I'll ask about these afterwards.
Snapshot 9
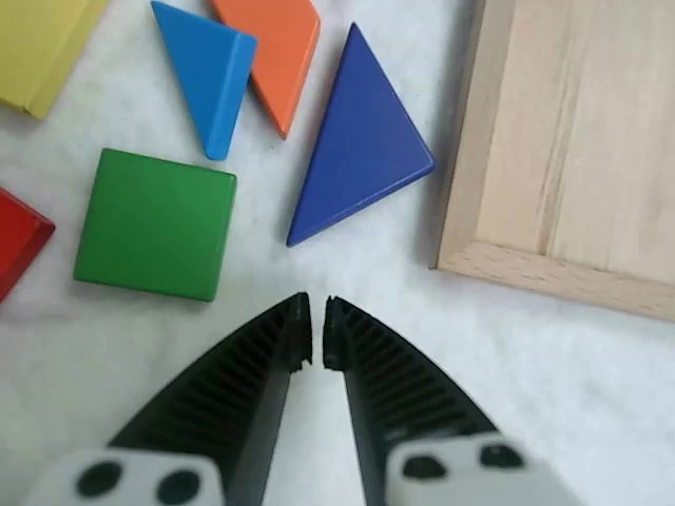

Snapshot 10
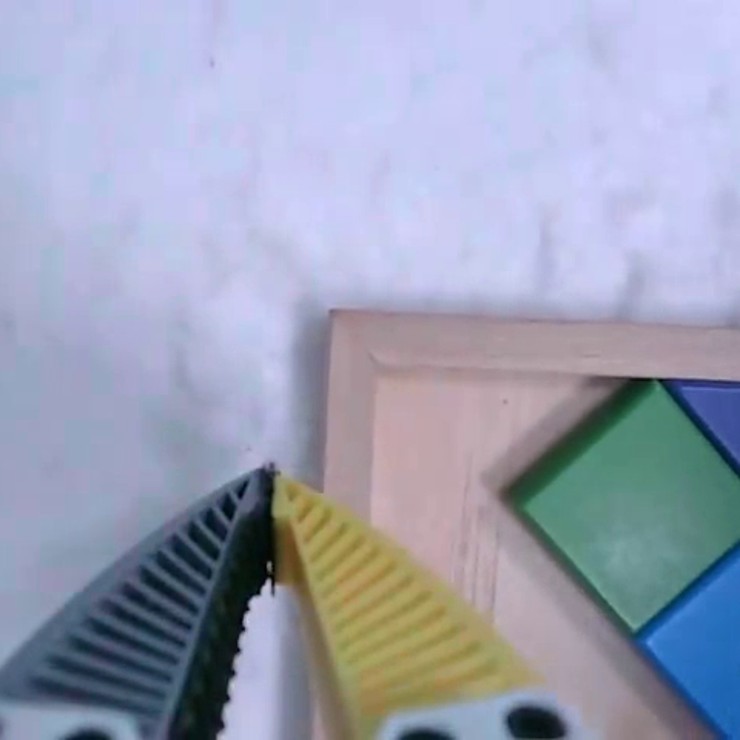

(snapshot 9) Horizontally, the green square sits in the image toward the left.
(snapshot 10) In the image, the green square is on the right.
